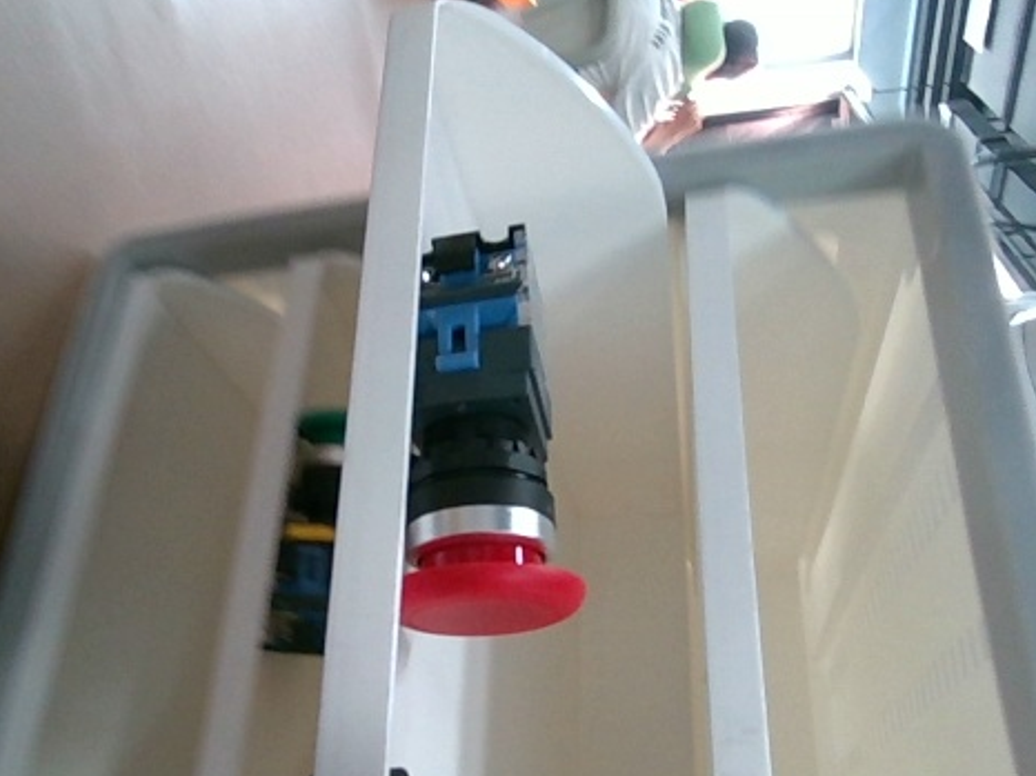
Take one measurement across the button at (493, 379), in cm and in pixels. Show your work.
Real size ≈ 8.8 cm
Edge pixels: (493, 241), (493, 634)
Apparent size = 634 - 241 = 393 px
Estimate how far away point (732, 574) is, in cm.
21.0
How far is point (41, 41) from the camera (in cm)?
29.6
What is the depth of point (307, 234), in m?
0.299
